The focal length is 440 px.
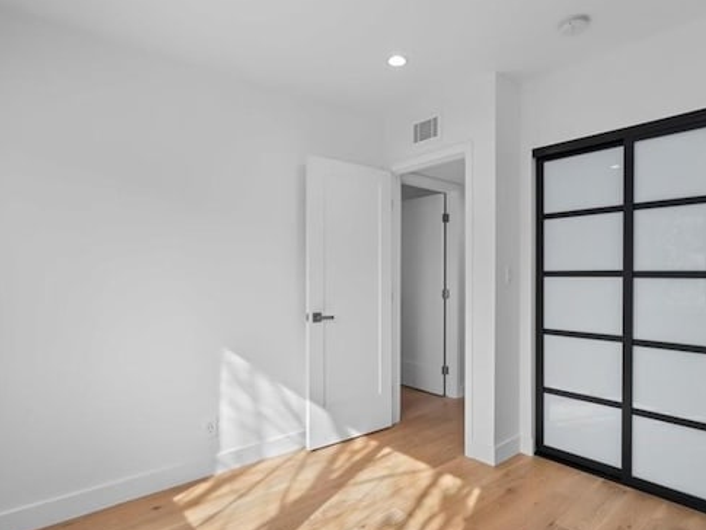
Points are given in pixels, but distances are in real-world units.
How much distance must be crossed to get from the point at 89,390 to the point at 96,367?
0.13 m

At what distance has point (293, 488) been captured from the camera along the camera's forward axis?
107 inches

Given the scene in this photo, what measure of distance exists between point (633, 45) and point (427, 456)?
3009 millimetres

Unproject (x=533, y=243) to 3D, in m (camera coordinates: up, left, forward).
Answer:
(0.15, -1.33, 3.13)

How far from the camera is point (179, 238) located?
2896mm

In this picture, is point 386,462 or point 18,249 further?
point 386,462

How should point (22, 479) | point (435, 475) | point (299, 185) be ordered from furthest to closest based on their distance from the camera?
point (299, 185) → point (435, 475) → point (22, 479)

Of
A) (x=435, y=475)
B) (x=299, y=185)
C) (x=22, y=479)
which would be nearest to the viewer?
(x=22, y=479)

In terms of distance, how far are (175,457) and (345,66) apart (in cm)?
277

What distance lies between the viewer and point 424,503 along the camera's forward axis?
2449mm

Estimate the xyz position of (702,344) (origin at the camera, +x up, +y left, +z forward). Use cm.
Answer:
(-44, -195, 230)

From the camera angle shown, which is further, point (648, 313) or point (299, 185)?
point (299, 185)

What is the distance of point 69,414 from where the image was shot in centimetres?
249

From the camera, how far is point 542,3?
2246 mm

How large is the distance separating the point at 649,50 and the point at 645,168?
2.25ft

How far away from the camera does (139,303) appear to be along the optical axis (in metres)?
2.74

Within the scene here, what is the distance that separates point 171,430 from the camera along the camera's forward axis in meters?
2.81

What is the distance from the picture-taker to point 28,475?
238 centimetres

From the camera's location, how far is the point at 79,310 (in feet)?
8.37

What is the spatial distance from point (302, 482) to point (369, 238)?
1.88 meters

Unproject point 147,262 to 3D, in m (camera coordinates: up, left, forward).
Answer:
(0.01, 1.25, 2.78)

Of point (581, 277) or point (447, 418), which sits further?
point (447, 418)

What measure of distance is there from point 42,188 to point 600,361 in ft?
11.4
